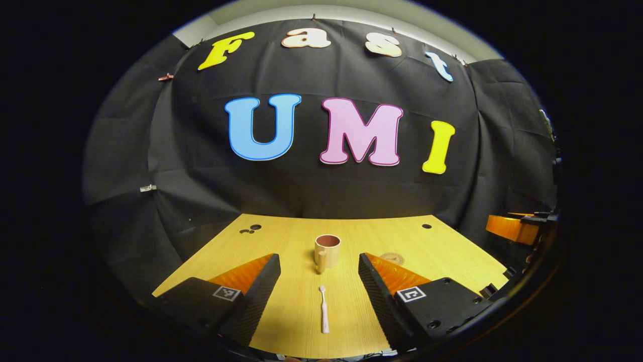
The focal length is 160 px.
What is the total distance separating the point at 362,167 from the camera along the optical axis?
65.1 cm

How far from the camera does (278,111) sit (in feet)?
1.829

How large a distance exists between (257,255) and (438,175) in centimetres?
90.2

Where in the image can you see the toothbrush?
(324, 310)

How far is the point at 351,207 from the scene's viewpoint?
718 mm

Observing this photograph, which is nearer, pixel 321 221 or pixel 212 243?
pixel 212 243

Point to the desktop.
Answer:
[452,251]

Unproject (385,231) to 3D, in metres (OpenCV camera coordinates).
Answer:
(0.282, 0.234, 0.648)

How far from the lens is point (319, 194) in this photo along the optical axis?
692 mm

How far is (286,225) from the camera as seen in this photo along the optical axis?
68.5 cm

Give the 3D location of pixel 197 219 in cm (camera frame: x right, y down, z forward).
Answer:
(-61.3, 19.3, 60.5)

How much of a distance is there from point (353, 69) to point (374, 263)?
73.4cm

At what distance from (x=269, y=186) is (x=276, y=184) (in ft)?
0.118

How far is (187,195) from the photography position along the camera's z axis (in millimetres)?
568

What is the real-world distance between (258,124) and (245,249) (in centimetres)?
54.2

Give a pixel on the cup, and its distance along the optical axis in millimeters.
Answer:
(327, 250), 414 millimeters

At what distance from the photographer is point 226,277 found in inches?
3.43

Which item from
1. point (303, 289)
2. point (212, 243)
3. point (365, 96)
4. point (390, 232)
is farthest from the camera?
point (390, 232)

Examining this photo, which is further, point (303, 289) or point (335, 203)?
point (335, 203)

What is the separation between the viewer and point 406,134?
0.599 meters
